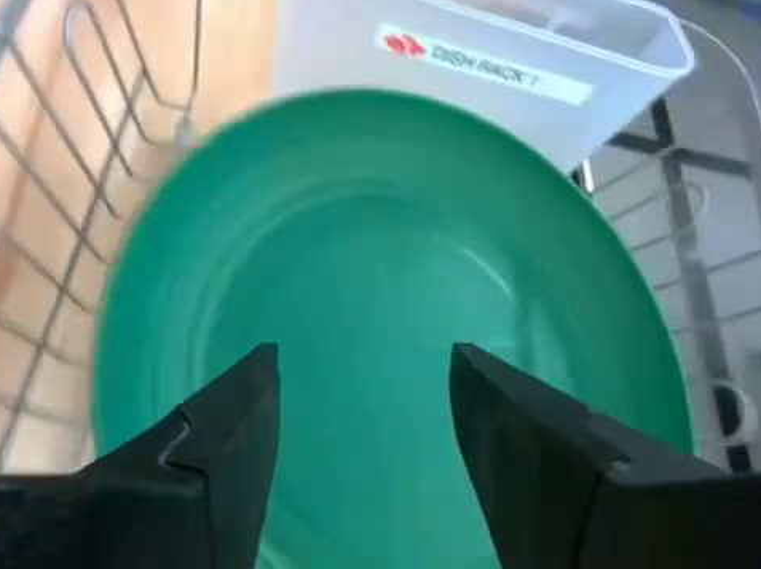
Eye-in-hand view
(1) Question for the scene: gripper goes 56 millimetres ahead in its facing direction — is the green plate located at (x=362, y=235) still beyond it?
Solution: yes
